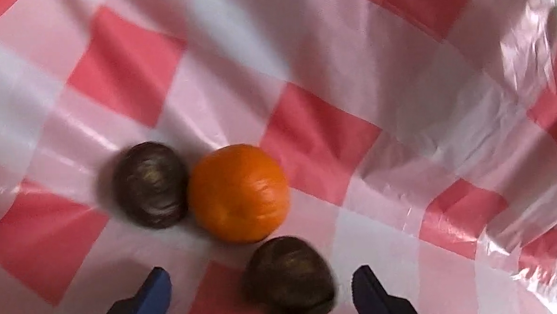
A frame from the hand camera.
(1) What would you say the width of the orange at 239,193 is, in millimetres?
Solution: Something like 46 mm.
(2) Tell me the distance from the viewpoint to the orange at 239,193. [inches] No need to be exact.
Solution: About 5 in.
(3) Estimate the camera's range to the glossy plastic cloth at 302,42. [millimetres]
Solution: Around 124 mm.
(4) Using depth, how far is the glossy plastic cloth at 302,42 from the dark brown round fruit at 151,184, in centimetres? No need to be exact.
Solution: It comes to 10 cm.
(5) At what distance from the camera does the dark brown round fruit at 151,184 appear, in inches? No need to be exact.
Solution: About 5 in.
